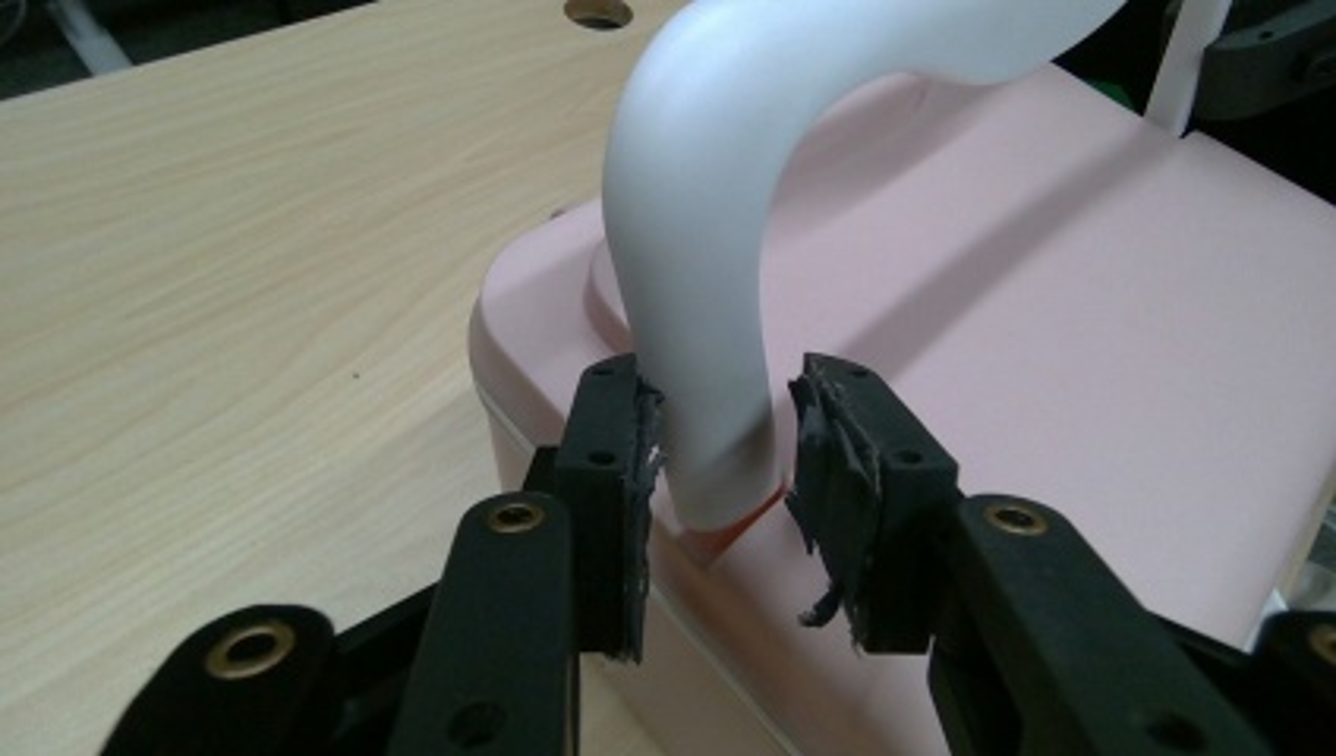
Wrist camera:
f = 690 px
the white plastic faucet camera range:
9.0 cm.
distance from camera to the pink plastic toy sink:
17.2 cm.
